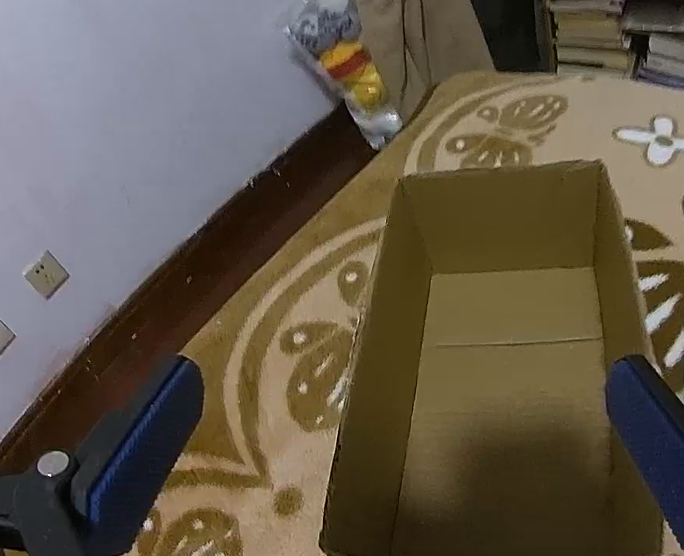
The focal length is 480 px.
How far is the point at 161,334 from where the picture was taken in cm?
118.5

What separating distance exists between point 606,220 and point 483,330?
12.4 centimetres

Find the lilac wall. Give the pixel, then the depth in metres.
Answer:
[24,25], 0.725 metres

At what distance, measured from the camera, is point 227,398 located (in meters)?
0.402

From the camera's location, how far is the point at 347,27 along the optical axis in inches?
43.61

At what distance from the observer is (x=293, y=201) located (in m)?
1.377

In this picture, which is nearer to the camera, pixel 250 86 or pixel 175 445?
pixel 175 445

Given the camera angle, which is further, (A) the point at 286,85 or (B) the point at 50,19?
(A) the point at 286,85

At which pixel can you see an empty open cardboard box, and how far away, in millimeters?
(490,374), 323 millimeters

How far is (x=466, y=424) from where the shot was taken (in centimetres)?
30.6

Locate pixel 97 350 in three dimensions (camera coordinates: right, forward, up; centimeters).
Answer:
(-62.2, 109.6, -19.6)

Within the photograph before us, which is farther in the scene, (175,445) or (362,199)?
(362,199)

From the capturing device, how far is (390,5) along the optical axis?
3.348 feet

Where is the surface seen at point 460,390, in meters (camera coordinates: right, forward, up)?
(0.081, 0.323, -0.080)

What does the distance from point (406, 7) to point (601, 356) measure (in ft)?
3.352

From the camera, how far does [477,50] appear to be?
3.557 feet

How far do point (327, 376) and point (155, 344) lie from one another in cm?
92.1

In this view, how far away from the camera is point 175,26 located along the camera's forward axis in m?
0.964
